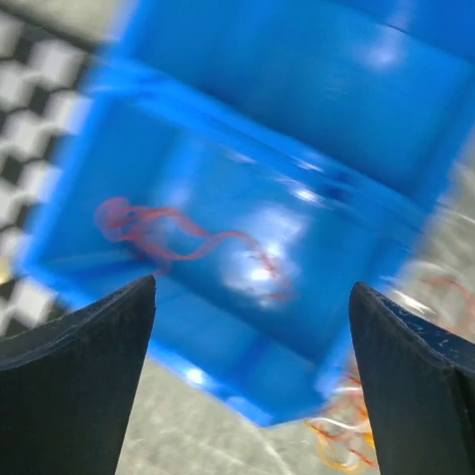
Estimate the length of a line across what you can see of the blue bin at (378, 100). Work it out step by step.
True size ~ 23.2 cm
Edge pixels: (108, 51), (424, 224)
Size in pixels = sqrt((424 - 108)**2 + (224 - 51)**2) = 360 px
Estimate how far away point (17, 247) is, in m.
0.37
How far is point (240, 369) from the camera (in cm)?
27.2
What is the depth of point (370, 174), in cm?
32.4
